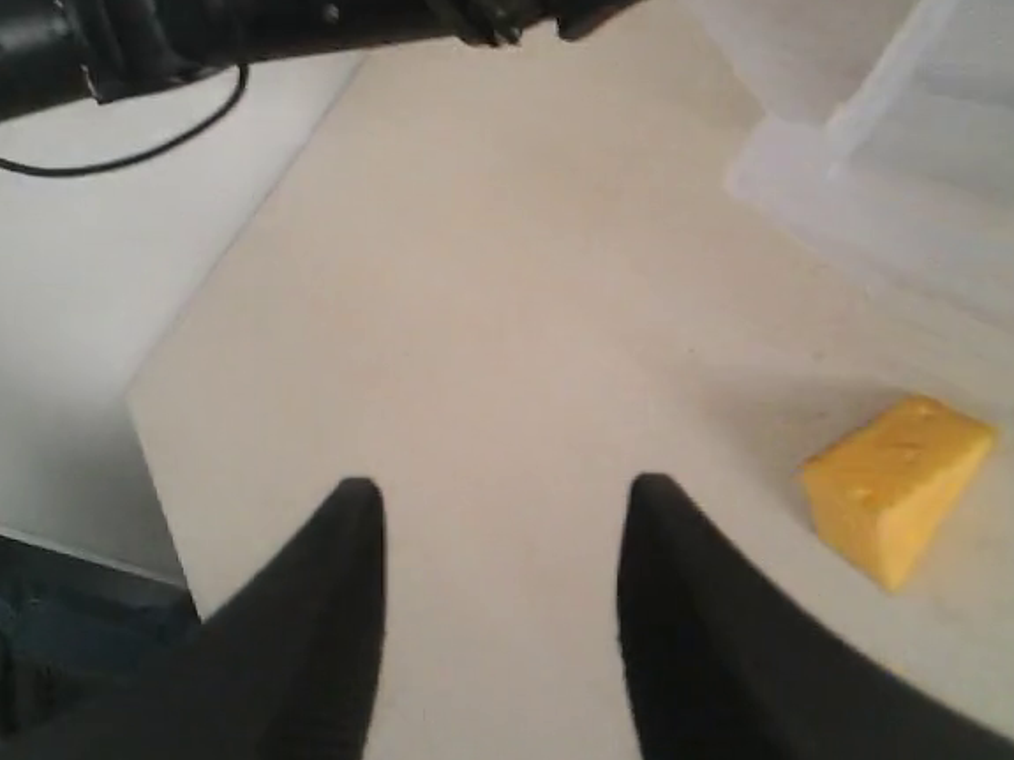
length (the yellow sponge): 7.1 cm
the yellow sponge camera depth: 30.1 cm
